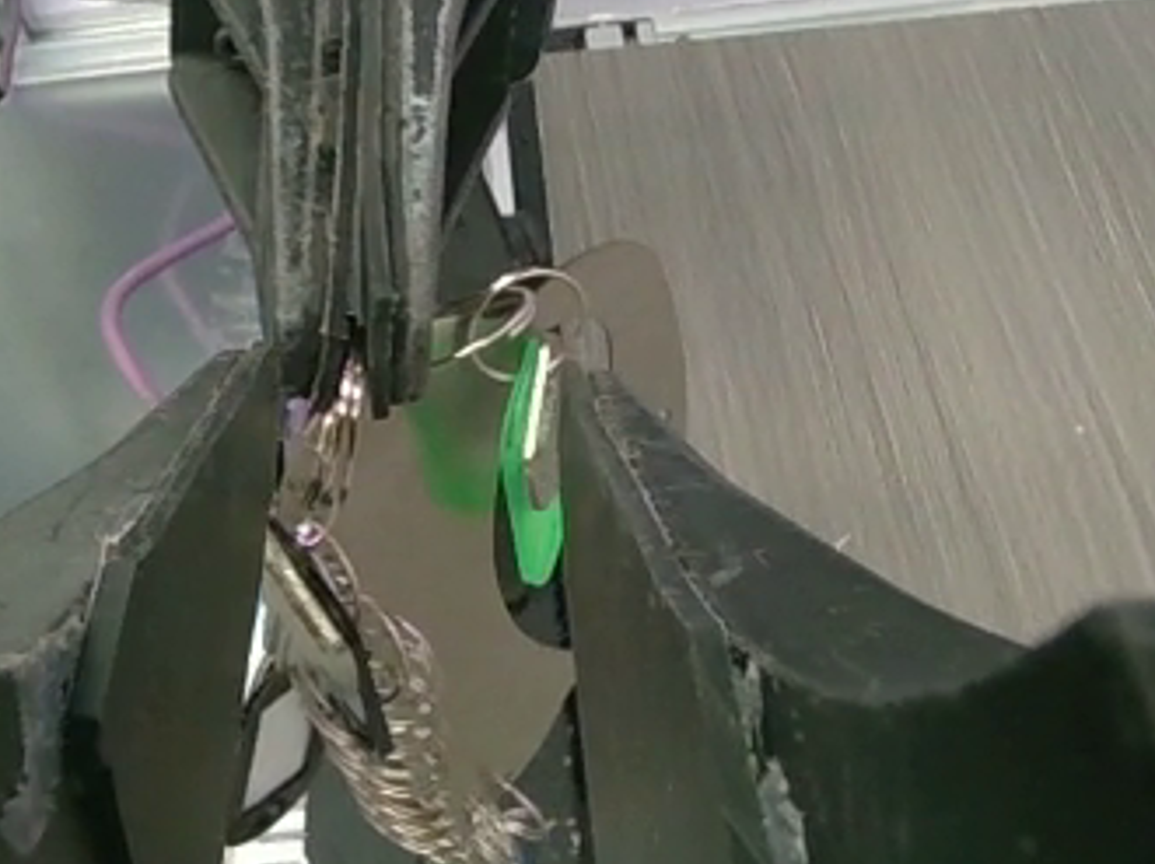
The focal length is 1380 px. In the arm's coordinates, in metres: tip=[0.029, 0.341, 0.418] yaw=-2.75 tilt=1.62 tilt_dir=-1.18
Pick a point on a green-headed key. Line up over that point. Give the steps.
Green-headed key: pixel (530, 484)
Spot straight below the gripper: (449, 577)
Gap right in the image ≈ 0.011 m
Gap up in the image ≈ 0.016 m
Image right, in the arm's axes = (cos(yaw), sin(yaw)) = (cos(-2.75), sin(-2.75)) = (-0.924, -0.382)
Image up, in the arm's axes = (-sin(yaw), cos(yaw)) = (0.382, -0.924)
Move = gap right × image right + gap up × image up = 0.011 × (-0.924, -0.382) + 0.016 × (0.382, -0.924) = (-0.004, -0.019) m
Goal = tip + move = (0.029, 0.341) + (-0.004, -0.019) = (0.025, 0.322) m
Distance to move = √((-0.004)² + (-0.019)²) = 0.019 m
Lined up before moving (within 0.02 m)? 0.019 < 0.02, so yes
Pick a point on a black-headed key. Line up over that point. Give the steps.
Black-headed key: pixel (320, 599)
Spot straight below the gripper: (449, 577)
Gap right in the image ≈ -0.015 m
Gap up in the image ≈ -0.008 m
Image right, in the arm's axes = (cos(yaw), sin(yaw)) = (cos(-2.75), sin(-2.75)) = (-0.924, -0.382)
Image up, in the arm's axes = (-sin(yaw), cos(yaw)) = (0.382, -0.924)
Move = gap right × image right + gap up × image up = -0.015 × (-0.924, -0.382) + (-0.008) × (0.382, -0.924) = (0.011, 0.013) m
Goal = tip + move = (0.029, 0.341) + (0.011, 0.013) = (0.040, 0.354) m
Distance to move = √(0.011² + 0.013²) = 0.017 m
Lined up before moving (within 0.02 m)? 0.017 < 0.02, so yes
